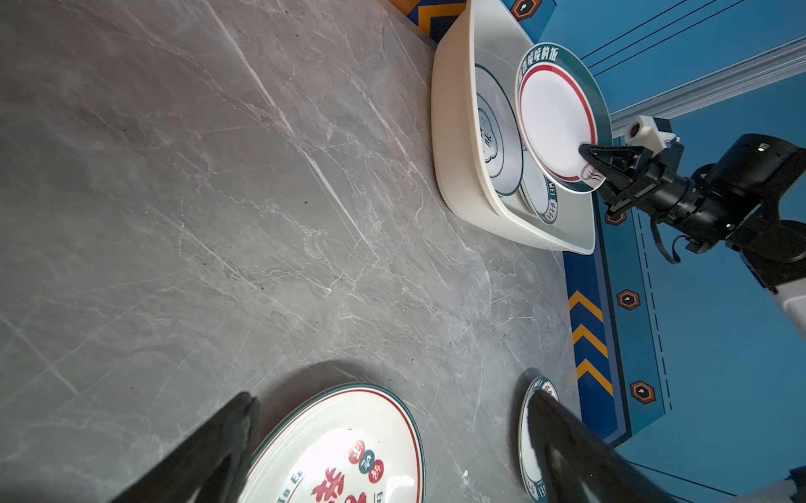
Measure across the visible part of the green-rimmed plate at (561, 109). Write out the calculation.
True span: about 20.0 cm
Edge pixels: (536, 45), (590, 191)
Span in pixels = sqrt((590 - 536)^2 + (191 - 45)^2) = 156 px
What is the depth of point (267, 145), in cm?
25.2
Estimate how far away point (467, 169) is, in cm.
34.2
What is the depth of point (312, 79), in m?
0.293
